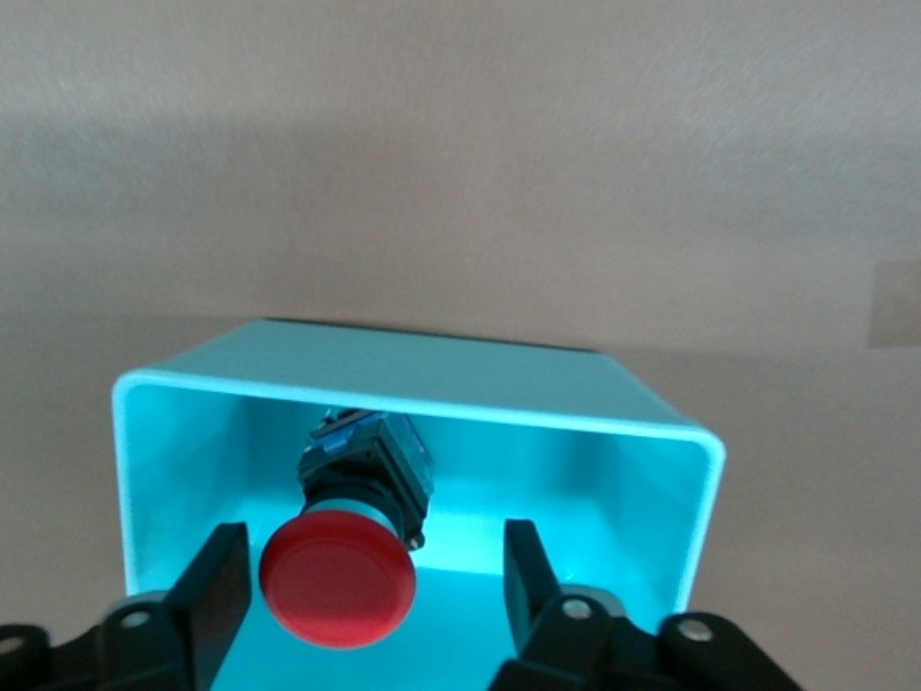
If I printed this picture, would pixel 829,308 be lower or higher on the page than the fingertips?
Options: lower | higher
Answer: higher
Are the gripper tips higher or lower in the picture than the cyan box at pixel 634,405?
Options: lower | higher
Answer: lower
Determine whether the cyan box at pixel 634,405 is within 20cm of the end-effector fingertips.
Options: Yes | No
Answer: Yes
